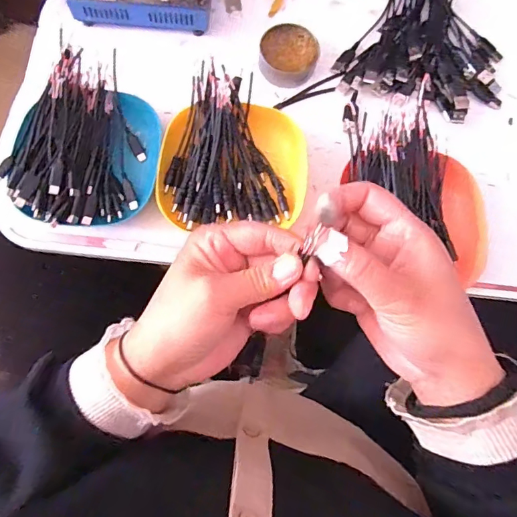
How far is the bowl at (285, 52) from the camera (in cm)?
48.4
